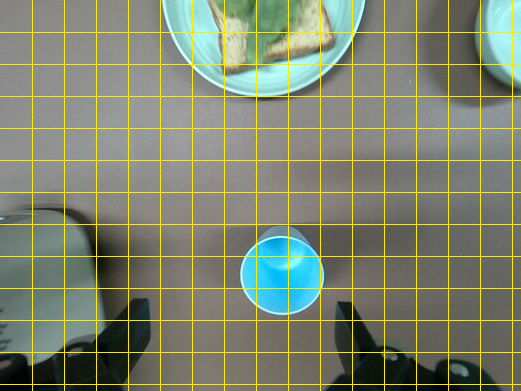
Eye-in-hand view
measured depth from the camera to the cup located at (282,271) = 37.2 cm
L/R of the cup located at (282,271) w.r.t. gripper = right
